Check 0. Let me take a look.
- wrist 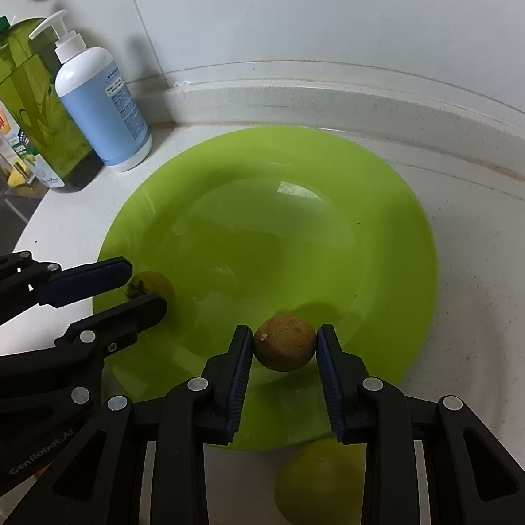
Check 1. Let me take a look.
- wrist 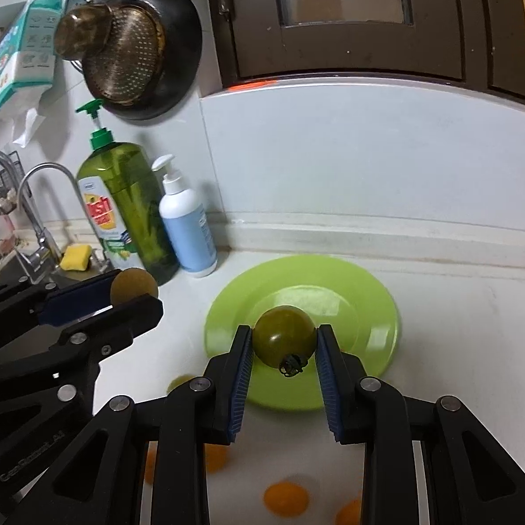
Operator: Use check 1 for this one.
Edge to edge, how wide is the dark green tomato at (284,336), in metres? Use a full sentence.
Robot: The breadth of the dark green tomato at (284,336) is about 0.028 meters.
